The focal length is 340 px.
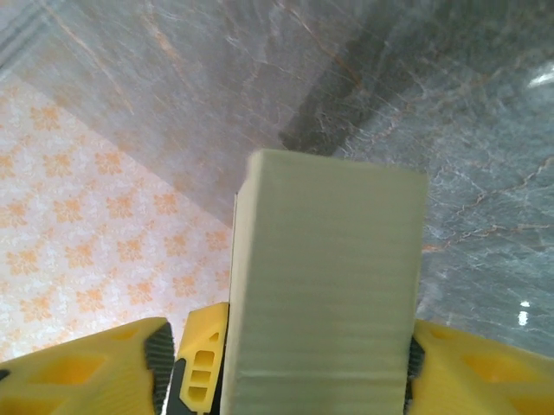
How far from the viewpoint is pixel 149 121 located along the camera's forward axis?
308 mm

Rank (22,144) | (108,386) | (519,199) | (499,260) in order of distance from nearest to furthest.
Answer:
1. (108,386)
2. (519,199)
3. (499,260)
4. (22,144)

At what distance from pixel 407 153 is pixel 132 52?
0.521 feet

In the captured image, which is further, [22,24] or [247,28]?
[22,24]

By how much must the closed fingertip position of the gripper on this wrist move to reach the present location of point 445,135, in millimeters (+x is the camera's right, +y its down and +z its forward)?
(49, -56, 7)

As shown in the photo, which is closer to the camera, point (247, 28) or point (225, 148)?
point (247, 28)

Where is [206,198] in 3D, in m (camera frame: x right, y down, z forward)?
(-0.117, -0.010, 0.535)

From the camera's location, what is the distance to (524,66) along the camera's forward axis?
69 mm

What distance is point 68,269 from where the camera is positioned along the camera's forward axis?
67.1cm

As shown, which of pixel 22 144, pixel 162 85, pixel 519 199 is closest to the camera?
pixel 519 199

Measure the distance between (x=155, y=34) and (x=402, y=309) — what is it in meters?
0.152

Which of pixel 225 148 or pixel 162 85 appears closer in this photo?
pixel 162 85

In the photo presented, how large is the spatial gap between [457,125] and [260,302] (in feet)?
0.237

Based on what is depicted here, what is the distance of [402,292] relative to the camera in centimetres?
8.0

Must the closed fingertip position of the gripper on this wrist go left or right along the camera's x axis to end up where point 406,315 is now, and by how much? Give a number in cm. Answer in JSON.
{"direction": "right", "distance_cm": 3.0}

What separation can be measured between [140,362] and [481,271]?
161mm

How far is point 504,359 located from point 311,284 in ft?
0.138

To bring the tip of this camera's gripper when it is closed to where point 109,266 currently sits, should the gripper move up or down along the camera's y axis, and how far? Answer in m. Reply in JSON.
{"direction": "down", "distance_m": 0.094}

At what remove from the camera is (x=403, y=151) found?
0.394ft

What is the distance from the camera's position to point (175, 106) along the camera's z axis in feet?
0.744

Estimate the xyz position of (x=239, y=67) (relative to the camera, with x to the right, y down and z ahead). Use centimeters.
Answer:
(-1.7, -5.5, 13.6)

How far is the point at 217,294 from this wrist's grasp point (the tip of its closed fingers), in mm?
722

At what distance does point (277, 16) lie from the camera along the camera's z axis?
0.099 m

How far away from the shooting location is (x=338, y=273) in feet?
0.258

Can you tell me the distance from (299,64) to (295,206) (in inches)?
2.32

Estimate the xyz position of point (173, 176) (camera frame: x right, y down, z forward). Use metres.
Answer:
(-0.171, -0.044, 0.539)

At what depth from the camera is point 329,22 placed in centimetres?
8.9
